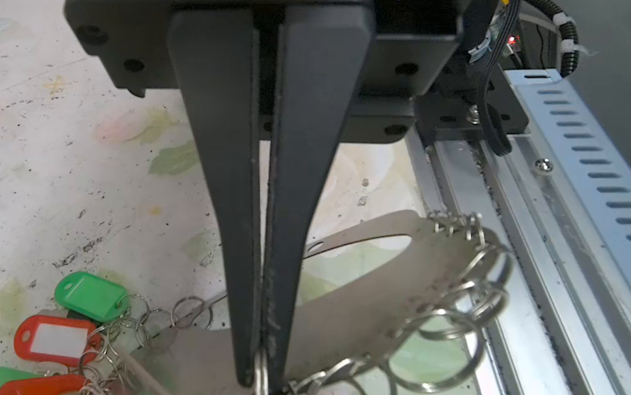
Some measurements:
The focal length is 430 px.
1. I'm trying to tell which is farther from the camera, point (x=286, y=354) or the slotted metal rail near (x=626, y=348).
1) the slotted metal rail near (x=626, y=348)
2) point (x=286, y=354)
1)
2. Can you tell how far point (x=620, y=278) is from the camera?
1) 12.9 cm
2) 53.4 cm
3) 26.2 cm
3)
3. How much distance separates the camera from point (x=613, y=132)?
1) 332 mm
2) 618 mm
1)
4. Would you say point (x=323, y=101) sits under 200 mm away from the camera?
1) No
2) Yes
2)
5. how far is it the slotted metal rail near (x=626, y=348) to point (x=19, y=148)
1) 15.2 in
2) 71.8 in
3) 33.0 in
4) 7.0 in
1)
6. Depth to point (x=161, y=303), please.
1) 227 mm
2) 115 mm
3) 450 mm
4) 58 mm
1)
